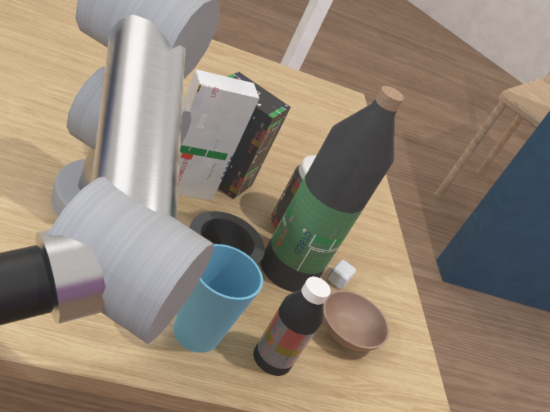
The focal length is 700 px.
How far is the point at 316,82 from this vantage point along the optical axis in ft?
4.949

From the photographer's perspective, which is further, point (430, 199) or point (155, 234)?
point (430, 199)

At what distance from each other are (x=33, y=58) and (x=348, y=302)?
647mm

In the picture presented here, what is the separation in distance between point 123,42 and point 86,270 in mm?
242

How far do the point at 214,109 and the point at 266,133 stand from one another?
0.326 ft

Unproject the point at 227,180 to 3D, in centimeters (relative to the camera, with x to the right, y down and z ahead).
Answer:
(-7.3, -3.9, 107.4)

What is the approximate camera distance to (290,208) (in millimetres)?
934

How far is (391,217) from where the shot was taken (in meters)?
1.224

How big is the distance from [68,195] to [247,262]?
25.3 cm

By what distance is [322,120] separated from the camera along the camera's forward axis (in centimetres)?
139.1

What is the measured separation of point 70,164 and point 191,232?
395 millimetres

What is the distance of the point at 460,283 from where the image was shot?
222.3 centimetres

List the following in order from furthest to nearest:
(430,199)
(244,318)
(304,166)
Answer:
(430,199), (304,166), (244,318)

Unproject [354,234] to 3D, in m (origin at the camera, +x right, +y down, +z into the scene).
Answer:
(0.130, 0.046, 1.143)

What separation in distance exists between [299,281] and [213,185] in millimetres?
198

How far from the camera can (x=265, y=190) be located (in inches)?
44.65

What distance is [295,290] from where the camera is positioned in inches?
38.43

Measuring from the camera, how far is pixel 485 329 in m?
2.119

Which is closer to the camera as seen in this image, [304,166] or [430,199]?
[304,166]

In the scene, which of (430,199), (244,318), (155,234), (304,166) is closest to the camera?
(155,234)

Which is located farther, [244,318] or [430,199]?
[430,199]

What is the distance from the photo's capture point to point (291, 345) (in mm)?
817

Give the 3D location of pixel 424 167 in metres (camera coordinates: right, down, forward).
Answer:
(0.584, -0.149, 2.747)
